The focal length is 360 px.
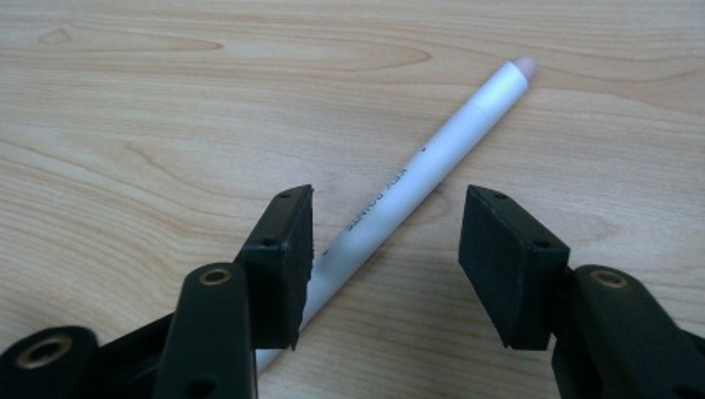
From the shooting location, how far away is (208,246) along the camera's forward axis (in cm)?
13.4

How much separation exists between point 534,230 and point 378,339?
0.061 m

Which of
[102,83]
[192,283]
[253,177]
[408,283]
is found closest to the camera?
[192,283]

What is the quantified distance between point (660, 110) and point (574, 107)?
0.027 metres

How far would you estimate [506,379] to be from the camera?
10.3 centimetres

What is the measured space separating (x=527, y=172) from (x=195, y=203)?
0.406 ft

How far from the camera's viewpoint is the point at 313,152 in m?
0.141

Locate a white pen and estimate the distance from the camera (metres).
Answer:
(441, 140), 0.122 metres

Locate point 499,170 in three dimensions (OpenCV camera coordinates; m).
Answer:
(0.052, -0.010, 0.126)

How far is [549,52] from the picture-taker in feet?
0.459

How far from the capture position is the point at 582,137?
0.125 metres

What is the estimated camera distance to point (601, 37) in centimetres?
13.9

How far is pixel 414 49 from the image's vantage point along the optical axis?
0.151m

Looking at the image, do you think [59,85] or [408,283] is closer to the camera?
[408,283]

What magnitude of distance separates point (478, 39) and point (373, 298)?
0.112 meters

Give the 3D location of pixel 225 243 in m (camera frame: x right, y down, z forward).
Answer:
(-0.047, 0.016, 0.133)

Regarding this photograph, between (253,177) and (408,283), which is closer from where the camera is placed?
(408,283)

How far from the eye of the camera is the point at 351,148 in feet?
0.456
